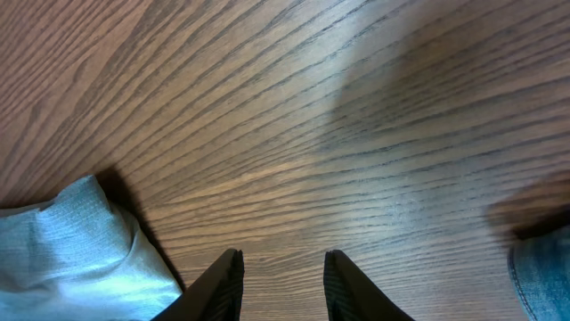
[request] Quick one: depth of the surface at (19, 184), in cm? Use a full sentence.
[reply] The surface at (19, 184) sits 30.3 centimeters from the camera.
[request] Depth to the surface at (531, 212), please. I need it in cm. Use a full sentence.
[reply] The camera is separated from the surface at (531, 212) by 15.3 centimeters.
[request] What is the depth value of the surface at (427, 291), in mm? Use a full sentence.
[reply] The surface at (427, 291) has a depth from the camera of 198 millimeters.
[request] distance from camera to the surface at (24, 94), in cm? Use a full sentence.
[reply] The camera is separated from the surface at (24, 94) by 23.7 centimeters.
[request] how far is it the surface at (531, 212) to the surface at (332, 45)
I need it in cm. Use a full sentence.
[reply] The surface at (531, 212) and the surface at (332, 45) are 13.8 centimeters apart.
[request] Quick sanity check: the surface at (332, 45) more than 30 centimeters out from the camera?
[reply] No
